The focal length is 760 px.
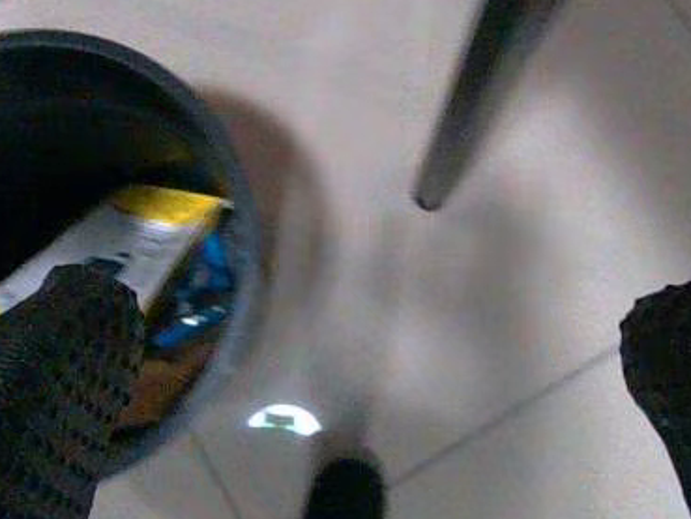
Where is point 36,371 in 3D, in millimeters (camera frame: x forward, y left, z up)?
(76, 31, -11)

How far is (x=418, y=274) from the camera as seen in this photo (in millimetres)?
637

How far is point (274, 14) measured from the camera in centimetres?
66.8

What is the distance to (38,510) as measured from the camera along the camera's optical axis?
0.229ft

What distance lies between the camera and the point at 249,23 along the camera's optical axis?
26.27 inches

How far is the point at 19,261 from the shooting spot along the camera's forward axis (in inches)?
22.76

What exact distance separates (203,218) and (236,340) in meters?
0.215

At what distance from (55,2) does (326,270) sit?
1.151 feet

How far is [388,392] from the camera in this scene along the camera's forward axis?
0.629 m

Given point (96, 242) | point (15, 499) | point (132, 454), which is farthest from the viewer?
point (96, 242)

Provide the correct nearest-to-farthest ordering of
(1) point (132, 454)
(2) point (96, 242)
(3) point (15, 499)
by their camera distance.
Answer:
(3) point (15, 499) < (1) point (132, 454) < (2) point (96, 242)

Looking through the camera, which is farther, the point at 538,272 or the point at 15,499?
the point at 538,272

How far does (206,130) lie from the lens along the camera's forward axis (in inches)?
16.79

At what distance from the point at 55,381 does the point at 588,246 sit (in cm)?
60.8

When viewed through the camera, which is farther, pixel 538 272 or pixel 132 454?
pixel 538 272

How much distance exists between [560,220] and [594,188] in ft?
0.133

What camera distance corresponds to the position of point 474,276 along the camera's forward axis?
637 millimetres

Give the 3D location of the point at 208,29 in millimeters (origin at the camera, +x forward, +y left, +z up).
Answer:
(668, 122, 206)

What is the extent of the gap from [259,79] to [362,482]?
353 millimetres

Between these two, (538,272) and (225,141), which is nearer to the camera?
(225,141)

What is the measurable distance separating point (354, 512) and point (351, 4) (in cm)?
43.0

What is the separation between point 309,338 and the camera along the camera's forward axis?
24.96 inches

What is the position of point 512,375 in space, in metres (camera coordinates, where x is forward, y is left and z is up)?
(0.628, -0.139, -0.096)
